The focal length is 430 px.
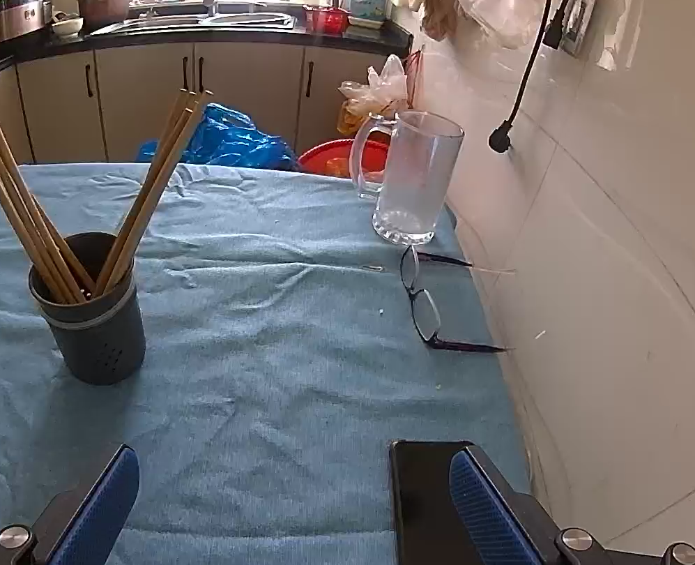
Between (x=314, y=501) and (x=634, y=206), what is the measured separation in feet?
1.403

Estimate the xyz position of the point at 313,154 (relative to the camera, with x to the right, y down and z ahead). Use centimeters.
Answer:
(-7.3, -29.5, 95.6)

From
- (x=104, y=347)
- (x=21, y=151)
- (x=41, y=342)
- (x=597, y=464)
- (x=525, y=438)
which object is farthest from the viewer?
(x=21, y=151)

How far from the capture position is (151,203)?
0.791ft

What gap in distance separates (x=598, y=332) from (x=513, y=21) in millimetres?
452

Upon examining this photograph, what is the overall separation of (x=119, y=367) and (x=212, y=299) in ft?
0.393

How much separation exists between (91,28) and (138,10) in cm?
27.6

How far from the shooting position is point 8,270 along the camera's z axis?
372mm

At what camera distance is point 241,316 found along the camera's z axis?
391 millimetres

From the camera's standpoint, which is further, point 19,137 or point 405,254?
point 19,137

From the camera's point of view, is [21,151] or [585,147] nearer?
[585,147]

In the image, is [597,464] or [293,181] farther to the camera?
[293,181]

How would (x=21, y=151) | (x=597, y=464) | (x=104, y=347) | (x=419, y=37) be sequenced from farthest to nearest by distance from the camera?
1. (x=21, y=151)
2. (x=419, y=37)
3. (x=597, y=464)
4. (x=104, y=347)

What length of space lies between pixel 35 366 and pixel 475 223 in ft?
2.422

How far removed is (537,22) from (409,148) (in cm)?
32.9

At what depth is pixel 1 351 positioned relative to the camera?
0.977 feet

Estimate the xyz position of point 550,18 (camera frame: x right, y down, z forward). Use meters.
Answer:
(0.309, -0.393, 0.493)

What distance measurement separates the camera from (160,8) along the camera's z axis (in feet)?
4.933

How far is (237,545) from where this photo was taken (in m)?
0.237

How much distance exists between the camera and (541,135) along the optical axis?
56.6 cm

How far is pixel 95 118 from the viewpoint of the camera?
1.328 metres

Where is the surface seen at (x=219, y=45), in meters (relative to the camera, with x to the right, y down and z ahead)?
(-0.398, -0.806, 1.233)

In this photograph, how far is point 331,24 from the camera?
4.278 feet
